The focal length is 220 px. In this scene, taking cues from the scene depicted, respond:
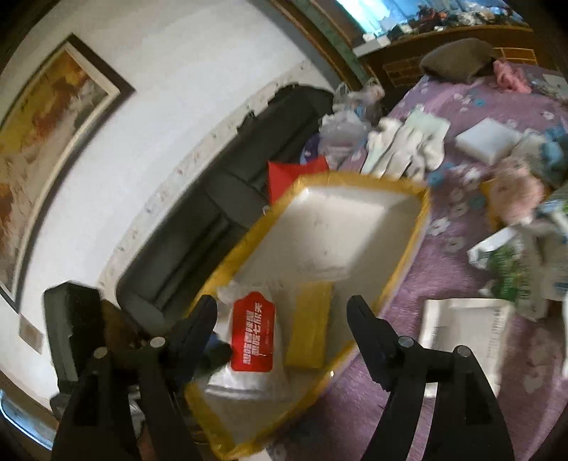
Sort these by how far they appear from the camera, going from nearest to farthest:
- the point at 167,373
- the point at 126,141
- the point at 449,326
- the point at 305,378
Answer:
the point at 167,373 → the point at 449,326 → the point at 305,378 → the point at 126,141

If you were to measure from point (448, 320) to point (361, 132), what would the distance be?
833 millimetres

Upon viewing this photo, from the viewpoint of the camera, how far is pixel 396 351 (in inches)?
2.56

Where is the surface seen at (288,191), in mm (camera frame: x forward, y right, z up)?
(291, 9, 65)

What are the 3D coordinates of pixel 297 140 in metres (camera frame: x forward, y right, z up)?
(1.087, 0.083, 0.531)

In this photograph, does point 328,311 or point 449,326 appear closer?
point 449,326

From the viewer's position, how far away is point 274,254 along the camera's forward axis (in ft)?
0.86

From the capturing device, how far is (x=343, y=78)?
1135 mm

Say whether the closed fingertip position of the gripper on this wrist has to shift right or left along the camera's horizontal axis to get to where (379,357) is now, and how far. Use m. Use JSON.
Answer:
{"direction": "right", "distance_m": 0.035}

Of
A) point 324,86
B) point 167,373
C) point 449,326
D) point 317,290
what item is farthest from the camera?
point 324,86

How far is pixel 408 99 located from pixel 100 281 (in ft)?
5.39

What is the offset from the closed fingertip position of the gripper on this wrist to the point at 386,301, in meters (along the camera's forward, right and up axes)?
(0.012, 0.074, -0.008)

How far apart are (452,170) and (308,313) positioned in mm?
223

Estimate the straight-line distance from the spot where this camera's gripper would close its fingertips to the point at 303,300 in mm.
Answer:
70

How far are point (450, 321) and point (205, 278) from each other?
104.3 cm

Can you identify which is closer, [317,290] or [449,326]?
[449,326]

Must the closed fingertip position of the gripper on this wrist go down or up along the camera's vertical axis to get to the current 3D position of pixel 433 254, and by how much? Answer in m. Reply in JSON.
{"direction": "up", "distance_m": 0.024}

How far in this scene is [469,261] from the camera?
13.3cm

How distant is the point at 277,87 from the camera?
47.15 inches

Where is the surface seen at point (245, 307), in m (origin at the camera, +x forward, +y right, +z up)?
(0.191, -0.033, -0.061)

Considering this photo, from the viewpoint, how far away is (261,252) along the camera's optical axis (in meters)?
0.27

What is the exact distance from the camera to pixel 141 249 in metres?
1.03

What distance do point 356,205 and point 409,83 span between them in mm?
1171

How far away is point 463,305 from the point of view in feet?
0.39

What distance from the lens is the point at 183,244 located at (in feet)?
3.28

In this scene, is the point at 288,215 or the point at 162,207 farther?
the point at 162,207

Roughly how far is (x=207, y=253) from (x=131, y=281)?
1.513 feet
